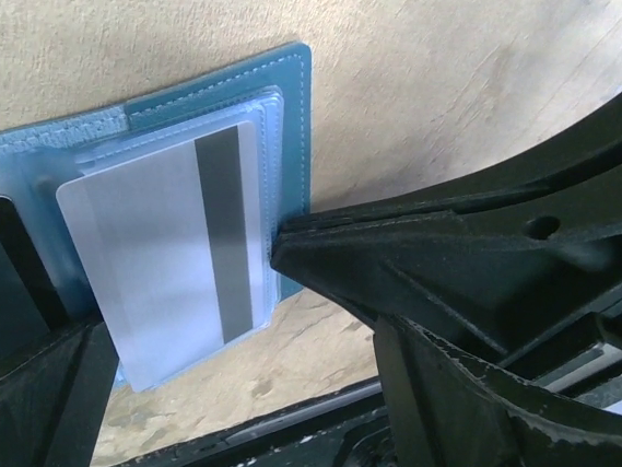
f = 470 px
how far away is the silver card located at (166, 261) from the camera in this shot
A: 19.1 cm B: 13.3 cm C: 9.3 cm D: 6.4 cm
B

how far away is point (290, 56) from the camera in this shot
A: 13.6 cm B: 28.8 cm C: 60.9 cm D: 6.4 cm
A

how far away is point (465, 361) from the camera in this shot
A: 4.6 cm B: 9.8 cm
B

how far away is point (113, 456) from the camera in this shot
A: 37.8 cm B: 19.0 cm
B

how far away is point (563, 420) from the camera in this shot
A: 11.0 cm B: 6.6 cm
B

